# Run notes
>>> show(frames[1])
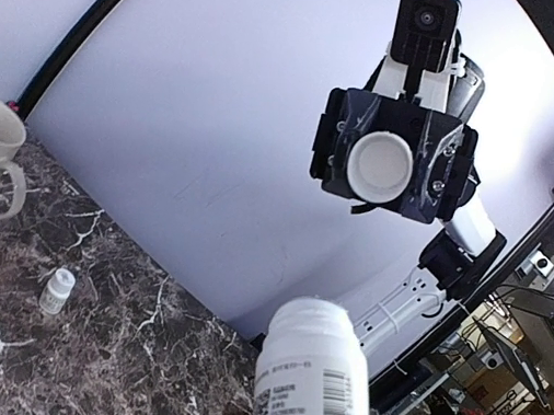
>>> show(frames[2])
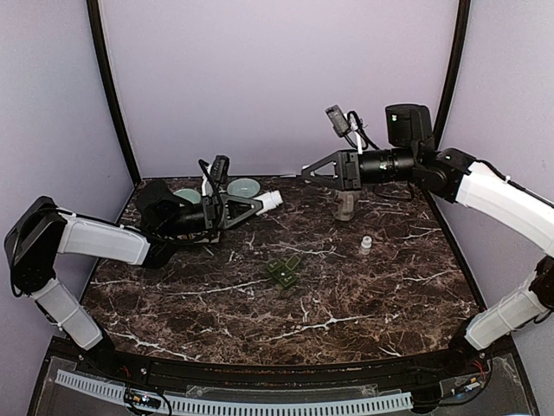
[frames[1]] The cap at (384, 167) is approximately 2.9 centimetres in width.
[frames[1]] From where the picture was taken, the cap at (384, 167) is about 15.8 centimetres away.
